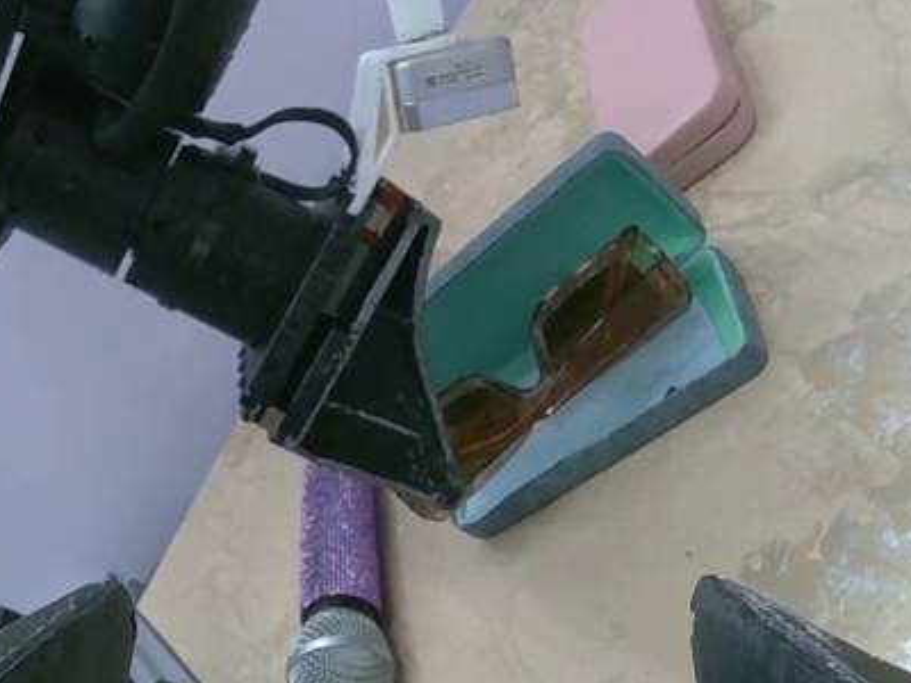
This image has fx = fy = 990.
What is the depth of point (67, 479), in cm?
77.9
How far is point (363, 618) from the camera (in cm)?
47.2
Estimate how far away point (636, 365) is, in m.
0.418
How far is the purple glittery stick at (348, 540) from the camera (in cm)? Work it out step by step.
True size ≈ 3.9 cm
Opposite edges: (301, 540), (376, 540)
Size in pixels = 376 − 301 = 75 px
Depth = focal length × true size ÷ size in pixels = 990 × 3.9 ÷ 75 = 51.5 cm
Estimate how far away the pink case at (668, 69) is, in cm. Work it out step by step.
True size ≈ 7.5 cm
Opposite edges: (592, 98), (731, 46)
Size in pixels = √((731 − 592)² + (98 − 46)²) = 148 px
Depth = focal length × true size ÷ size in pixels = 990 × 7.5 ÷ 148 = 50.2 cm
